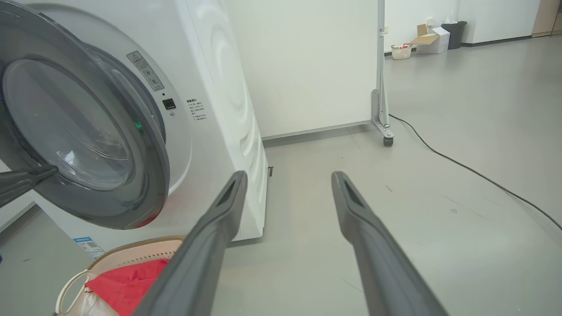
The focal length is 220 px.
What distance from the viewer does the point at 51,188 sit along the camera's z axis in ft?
1.67

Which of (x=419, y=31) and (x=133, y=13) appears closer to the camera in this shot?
(x=133, y=13)

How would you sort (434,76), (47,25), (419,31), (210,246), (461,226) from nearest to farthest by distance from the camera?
(210,246), (47,25), (461,226), (434,76), (419,31)

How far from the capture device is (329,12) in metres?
0.87

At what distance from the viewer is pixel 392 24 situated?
2791 millimetres

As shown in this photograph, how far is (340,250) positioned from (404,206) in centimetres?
27.8

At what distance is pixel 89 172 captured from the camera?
1.792 feet

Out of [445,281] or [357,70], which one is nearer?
[445,281]

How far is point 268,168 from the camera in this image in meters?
1.09

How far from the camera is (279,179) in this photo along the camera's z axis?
3.248 ft

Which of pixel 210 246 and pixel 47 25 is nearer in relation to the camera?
pixel 210 246

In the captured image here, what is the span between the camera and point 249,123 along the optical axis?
80.1 cm

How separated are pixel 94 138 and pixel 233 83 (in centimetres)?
39.8

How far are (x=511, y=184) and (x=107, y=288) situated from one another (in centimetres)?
125.0

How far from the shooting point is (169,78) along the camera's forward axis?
418mm

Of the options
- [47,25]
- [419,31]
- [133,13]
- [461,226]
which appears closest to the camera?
[47,25]

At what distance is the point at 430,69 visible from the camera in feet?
6.79

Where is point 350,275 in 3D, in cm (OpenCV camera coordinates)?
(18.5, 26.6, 55.6)

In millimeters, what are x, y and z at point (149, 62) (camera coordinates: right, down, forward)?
(-257, -220, 416)

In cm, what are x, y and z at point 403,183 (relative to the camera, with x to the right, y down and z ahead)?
(47.2, 3.4, 81.1)

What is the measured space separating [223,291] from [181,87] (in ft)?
1.73

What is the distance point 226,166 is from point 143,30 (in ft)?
1.01

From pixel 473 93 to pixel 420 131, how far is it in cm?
68.9
